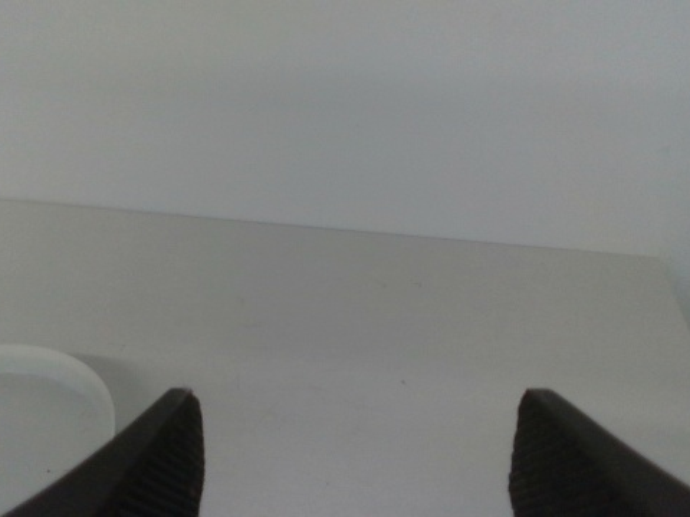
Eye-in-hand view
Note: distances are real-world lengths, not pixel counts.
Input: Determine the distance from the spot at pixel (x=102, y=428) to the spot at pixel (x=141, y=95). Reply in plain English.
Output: The spot at pixel (x=102, y=428) and the spot at pixel (x=141, y=95) are 33.1 cm apart.
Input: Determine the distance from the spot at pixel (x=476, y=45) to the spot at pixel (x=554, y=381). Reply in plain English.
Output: The spot at pixel (x=476, y=45) and the spot at pixel (x=554, y=381) are 28.6 cm apart.
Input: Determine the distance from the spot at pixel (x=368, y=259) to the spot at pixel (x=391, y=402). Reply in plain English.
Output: The spot at pixel (x=368, y=259) and the spot at pixel (x=391, y=402) are 19.1 cm apart.
